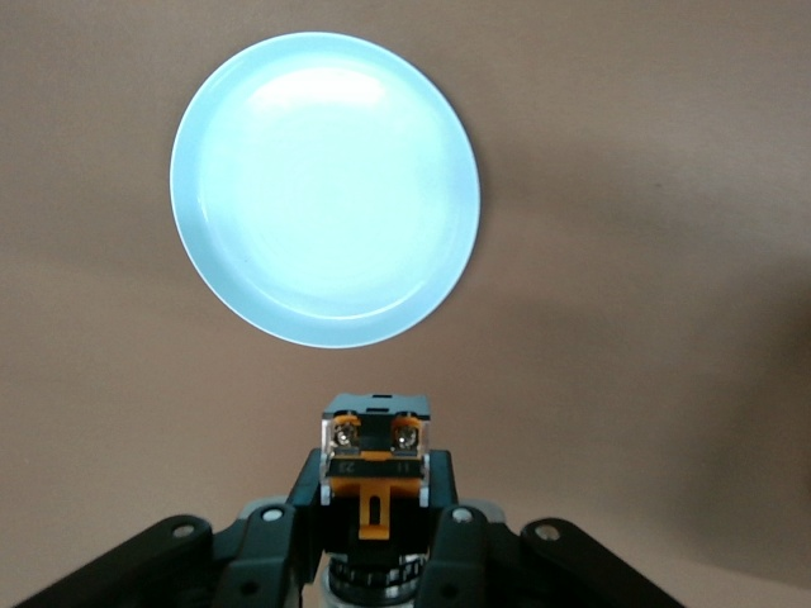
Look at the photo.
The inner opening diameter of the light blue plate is 17.4cm.
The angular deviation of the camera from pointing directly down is 21 degrees.
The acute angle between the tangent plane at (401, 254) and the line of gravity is 86 degrees.
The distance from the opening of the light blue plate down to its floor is 1.3cm.
